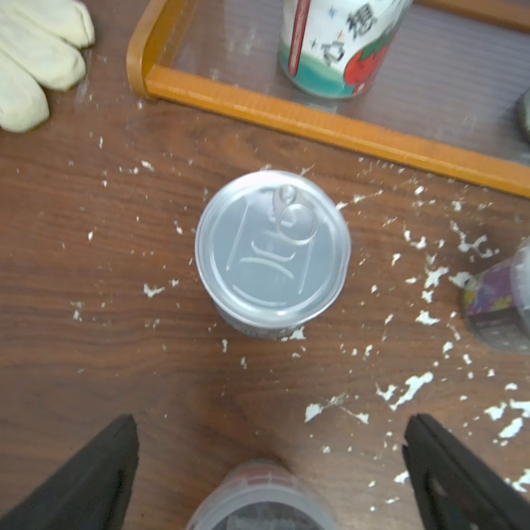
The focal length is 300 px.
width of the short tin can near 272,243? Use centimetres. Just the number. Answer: 7.5
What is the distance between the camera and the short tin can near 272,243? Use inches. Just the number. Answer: 5.7
